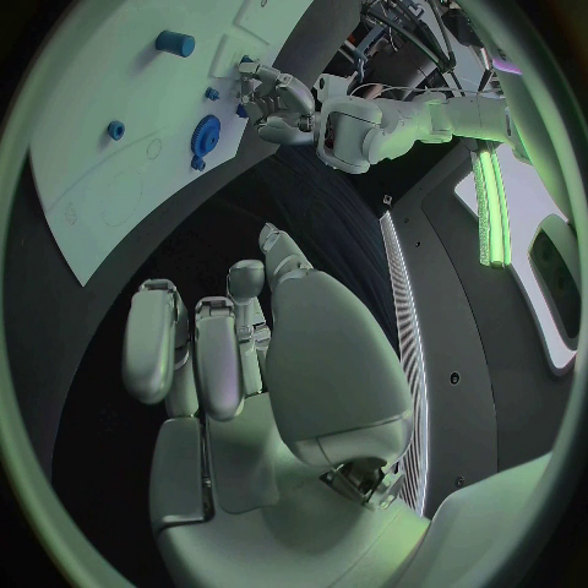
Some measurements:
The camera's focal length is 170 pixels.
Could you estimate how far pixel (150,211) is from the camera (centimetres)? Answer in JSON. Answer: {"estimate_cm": 18.8}
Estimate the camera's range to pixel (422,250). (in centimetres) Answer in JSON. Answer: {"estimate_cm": 155.9}
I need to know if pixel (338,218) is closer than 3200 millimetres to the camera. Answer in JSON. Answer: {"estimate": true}
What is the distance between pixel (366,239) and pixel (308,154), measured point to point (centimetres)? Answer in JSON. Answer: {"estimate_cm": 110.5}
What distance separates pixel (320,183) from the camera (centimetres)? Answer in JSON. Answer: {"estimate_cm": 156.8}
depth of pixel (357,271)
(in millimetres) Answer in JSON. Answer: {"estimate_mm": 1288}
